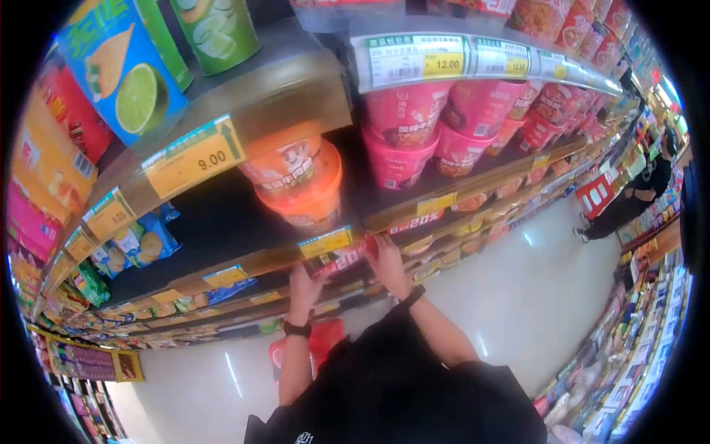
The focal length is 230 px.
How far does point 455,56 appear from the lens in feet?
0.42

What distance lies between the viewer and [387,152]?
0.30 metres

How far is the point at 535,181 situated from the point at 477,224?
30.3 centimetres

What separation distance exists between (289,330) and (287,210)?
32.3 centimetres

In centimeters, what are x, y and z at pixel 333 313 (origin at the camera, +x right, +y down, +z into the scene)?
(-11.6, 58.8, 130.0)

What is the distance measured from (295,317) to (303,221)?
26.1cm

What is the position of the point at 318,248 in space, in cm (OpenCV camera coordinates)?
(-5.6, 5.2, 36.9)

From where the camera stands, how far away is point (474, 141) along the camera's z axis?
28.8 centimetres

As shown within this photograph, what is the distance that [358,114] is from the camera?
10.92 inches

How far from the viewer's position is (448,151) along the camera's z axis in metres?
0.33

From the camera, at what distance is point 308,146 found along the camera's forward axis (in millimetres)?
197

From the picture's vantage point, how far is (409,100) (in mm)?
205

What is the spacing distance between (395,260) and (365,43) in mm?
442

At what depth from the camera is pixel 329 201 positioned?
0.978 feet

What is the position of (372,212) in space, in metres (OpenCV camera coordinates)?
(0.037, -0.009, 0.433)

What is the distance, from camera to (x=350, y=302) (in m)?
1.26

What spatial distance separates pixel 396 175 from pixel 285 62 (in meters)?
0.23
